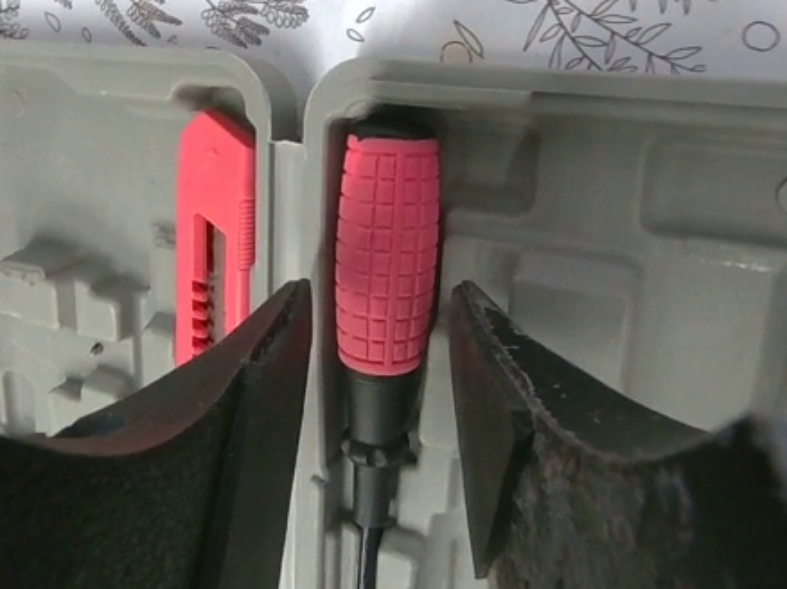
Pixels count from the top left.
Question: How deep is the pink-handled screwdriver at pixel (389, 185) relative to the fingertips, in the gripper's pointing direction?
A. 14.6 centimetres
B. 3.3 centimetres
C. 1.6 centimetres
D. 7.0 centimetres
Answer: C

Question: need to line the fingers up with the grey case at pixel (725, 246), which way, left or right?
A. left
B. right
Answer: B

